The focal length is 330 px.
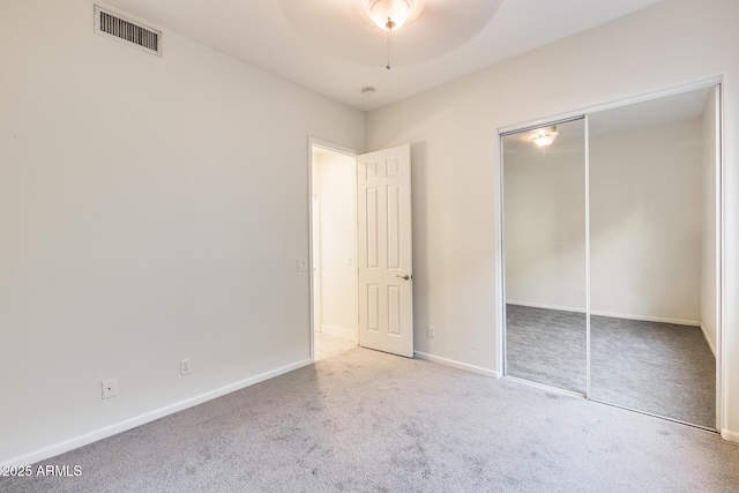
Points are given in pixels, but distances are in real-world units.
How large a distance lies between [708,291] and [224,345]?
3.77 m

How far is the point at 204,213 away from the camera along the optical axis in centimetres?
280

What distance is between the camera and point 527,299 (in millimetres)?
3375

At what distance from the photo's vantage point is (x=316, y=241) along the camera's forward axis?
499 centimetres

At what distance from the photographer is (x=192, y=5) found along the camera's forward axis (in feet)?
7.63

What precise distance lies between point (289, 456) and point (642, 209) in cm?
324

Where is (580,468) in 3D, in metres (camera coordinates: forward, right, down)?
(1.90, 1.20, 1.27)

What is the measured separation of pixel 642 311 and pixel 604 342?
425 mm

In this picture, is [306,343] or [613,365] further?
[306,343]

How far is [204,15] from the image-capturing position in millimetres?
2438

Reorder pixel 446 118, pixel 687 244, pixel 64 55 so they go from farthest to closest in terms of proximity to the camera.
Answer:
pixel 446 118
pixel 687 244
pixel 64 55

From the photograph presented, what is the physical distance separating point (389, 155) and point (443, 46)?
57.2 inches

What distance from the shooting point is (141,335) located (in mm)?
2438

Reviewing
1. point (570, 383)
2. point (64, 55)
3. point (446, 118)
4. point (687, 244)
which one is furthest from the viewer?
point (446, 118)

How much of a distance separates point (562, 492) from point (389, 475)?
2.94 ft

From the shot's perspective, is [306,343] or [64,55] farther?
[306,343]

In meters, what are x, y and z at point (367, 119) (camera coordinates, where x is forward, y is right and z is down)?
(4.30, -0.02, -1.64)

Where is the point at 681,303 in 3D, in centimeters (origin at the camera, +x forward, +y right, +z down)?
(264, 248, 45)

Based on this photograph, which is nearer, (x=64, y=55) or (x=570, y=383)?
(x=64, y=55)

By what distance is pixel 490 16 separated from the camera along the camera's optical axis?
2.29 m

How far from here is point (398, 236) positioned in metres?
3.82

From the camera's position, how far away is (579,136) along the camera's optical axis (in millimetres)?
2867

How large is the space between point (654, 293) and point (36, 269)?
450 centimetres
